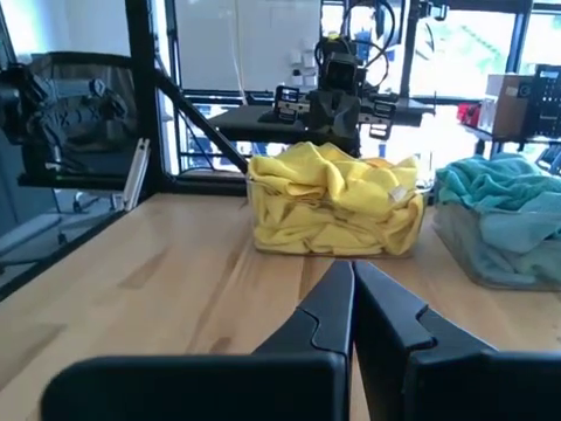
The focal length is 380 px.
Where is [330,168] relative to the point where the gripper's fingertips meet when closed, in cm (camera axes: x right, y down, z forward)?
(4.4, -7.3, 38.3)

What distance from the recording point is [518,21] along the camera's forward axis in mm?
2612

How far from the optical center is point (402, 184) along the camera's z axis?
0.511m

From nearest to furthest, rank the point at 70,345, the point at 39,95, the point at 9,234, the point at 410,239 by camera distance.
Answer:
the point at 70,345, the point at 410,239, the point at 39,95, the point at 9,234

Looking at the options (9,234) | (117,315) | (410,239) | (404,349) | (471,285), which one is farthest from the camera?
(9,234)

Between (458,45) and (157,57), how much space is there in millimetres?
2716

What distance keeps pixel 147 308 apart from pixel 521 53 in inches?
127.51

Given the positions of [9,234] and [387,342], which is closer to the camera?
[387,342]

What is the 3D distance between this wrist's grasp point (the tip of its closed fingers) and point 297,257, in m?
0.427

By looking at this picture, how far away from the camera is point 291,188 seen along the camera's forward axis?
504 mm

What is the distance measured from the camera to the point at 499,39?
2.670 m

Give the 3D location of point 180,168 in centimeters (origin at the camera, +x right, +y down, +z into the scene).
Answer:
(-21.2, -8.9, 83.9)

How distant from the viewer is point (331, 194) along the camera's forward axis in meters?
0.483

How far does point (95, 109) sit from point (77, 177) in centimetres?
14.7

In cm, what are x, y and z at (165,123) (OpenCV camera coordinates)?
(-22.3, -17.0, 76.6)

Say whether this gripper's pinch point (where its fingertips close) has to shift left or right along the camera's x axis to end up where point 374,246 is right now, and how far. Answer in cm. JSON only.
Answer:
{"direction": "right", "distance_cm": 11.0}

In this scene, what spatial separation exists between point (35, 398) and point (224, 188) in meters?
0.525

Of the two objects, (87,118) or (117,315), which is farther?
(87,118)

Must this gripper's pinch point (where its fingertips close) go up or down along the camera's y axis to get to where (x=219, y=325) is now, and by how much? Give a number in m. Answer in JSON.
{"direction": "down", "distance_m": 0.098}

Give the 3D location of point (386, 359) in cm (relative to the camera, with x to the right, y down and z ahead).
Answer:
(2.0, 2.8, 6.9)

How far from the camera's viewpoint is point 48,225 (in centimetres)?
289.8

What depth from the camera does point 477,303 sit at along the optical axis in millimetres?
421

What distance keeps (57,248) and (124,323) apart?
0.227m

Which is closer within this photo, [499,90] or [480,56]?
[499,90]

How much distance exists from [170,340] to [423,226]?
17.92 inches

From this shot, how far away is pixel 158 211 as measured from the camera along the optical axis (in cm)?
70.1

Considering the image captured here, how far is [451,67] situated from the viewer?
2.769 meters
